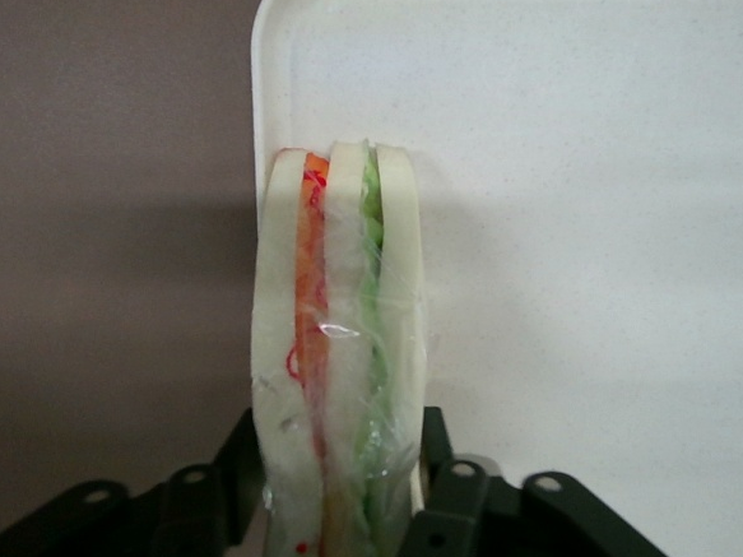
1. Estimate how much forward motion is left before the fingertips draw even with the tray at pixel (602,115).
That'd be 1.1 inches.
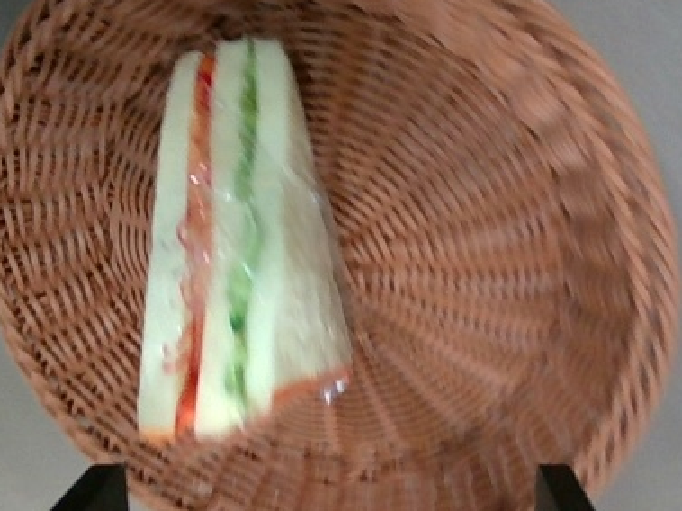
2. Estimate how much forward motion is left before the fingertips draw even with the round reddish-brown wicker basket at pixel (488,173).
That'd be 5.1 inches.
